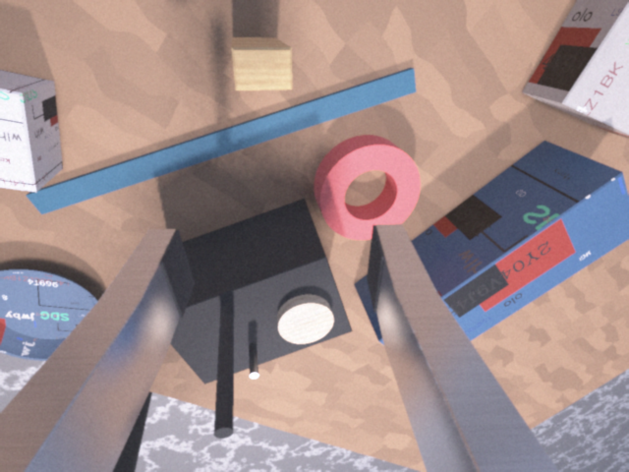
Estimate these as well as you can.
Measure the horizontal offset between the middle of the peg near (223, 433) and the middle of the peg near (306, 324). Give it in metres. 0.039
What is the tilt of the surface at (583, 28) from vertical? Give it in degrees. 0
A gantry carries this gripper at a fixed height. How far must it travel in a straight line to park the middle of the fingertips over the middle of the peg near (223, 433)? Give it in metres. 0.057
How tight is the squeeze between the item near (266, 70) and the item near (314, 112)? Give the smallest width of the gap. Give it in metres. 0.020
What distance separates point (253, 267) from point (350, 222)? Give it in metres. 0.067
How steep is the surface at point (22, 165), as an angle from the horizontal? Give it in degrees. 0
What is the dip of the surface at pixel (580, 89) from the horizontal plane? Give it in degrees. 1
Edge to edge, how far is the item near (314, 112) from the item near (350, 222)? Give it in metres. 0.015
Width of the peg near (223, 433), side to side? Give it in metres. 0.006
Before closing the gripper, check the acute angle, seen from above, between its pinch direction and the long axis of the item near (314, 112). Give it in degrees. 14
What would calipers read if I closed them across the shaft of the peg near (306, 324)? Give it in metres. 0.028
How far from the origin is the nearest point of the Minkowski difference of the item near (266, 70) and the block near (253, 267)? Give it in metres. 0.074
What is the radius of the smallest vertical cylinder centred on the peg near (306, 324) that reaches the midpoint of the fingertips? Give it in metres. 0.065
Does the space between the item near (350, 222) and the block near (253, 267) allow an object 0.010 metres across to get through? no
